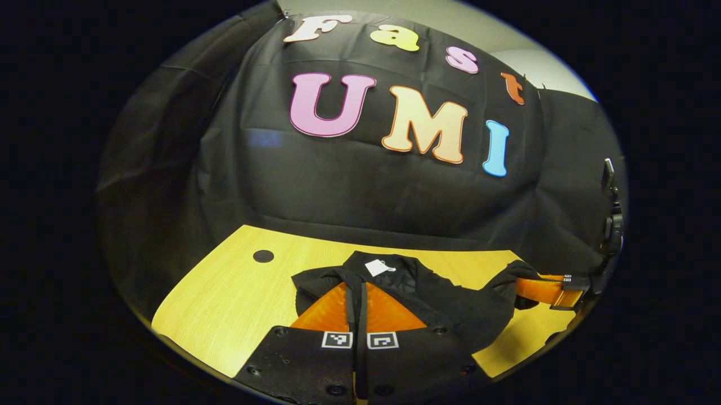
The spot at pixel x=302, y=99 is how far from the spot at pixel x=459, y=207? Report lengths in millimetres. Roughly 737 millimetres.
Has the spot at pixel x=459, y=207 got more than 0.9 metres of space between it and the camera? No
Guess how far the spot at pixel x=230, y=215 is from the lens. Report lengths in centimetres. It's roughly 58.3 centimetres from the lens.
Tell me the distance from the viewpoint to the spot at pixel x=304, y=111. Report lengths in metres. It's 0.516 metres away.
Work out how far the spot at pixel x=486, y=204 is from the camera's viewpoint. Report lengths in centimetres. Depth: 61.6 centimetres.
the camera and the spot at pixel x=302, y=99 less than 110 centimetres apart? Yes
